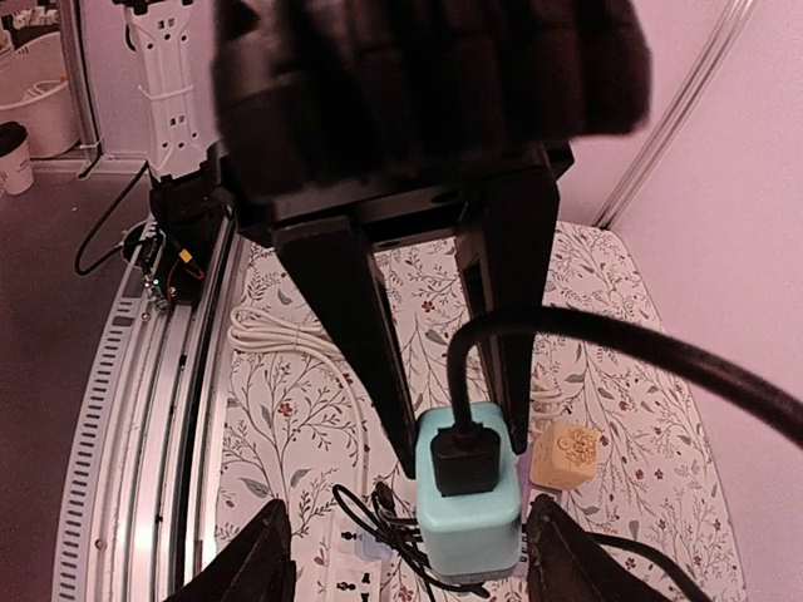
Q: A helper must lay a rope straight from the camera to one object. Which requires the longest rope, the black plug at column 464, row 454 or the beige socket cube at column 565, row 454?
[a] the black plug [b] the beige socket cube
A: b
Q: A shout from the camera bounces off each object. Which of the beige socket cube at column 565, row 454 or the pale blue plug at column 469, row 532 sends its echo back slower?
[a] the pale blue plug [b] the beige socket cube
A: b
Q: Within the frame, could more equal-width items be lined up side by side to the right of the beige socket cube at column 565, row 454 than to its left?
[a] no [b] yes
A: a
